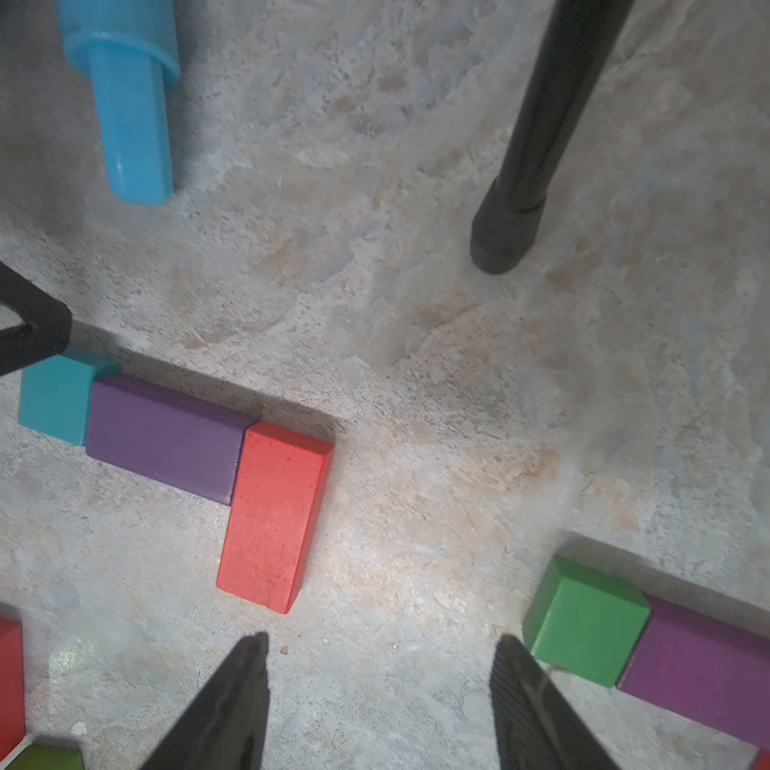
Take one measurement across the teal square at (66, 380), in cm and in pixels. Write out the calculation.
True span: about 3.3 cm
Edge pixels: (47, 433), (78, 349)
Span in the image = sqrt((78 - 47)^2 + (433 - 349)^2) = 90 px
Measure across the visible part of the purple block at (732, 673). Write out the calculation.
True span: about 3.1 cm
Edge pixels: (711, 727), (749, 633)
Span in the image = sqrt((749 - 711)^2 + (727 - 633)^2) = 101 px
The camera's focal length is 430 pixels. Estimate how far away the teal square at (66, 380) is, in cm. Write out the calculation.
Depth = focal length * true span / span in the image = 430 * 3.3 / 90 = 15.8 cm
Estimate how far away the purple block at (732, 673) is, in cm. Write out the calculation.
Depth = focal length * true span / span in the image = 430 * 3.1 / 101 = 13.2 cm
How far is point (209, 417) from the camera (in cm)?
15.4
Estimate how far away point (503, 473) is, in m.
0.156
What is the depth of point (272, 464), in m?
0.153
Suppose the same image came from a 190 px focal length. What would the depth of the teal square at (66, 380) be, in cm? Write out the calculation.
Depth = focal length * true span / span in the image = 190 * 3.3 / 90 = 7.0 cm
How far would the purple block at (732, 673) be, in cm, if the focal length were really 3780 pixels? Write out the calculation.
Depth = focal length * true span / span in the image = 3780 * 3.1 / 101 = 116.0 cm
